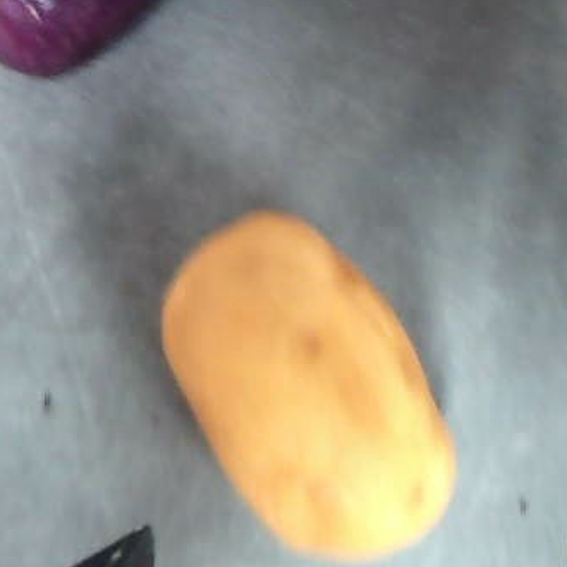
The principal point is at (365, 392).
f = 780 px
Express the purple eggplant's location in a fingertip-centered frame whose axes match the camera (x right, y down, z forward). Units: centimeters. (-7.5, -11.8, 5.6)
What are the components, in centimeters, of the vector that starts at the fingertips and ends at the potato? Use camera axes x right, y down, z forward. (-1.3, -2.8, 4.8)
